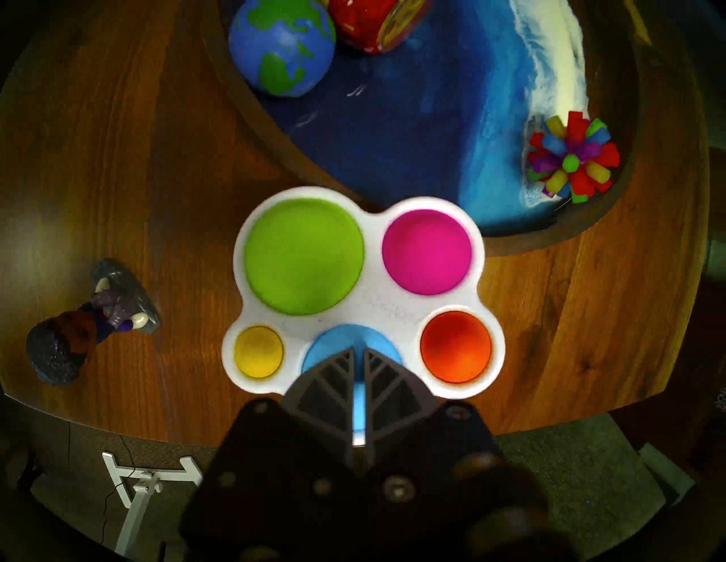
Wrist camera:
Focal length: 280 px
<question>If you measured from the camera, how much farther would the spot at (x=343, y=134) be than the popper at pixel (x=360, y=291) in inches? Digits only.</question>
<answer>2.8</answer>
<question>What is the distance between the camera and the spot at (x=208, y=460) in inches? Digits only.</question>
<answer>43.5</answer>
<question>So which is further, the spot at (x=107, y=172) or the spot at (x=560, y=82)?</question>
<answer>spot at (x=560, y=82)</answer>
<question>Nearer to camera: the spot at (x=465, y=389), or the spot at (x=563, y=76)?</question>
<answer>spot at (x=465, y=389)</answer>
